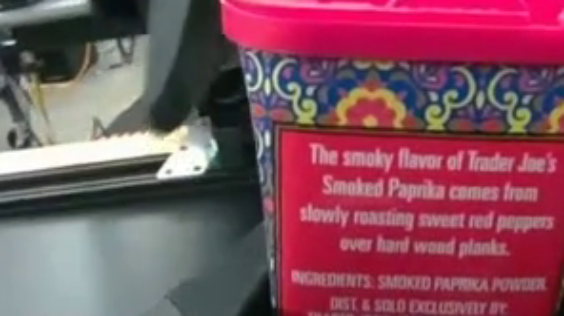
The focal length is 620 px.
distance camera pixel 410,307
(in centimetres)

7.5

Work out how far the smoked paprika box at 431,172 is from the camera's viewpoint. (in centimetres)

6.8

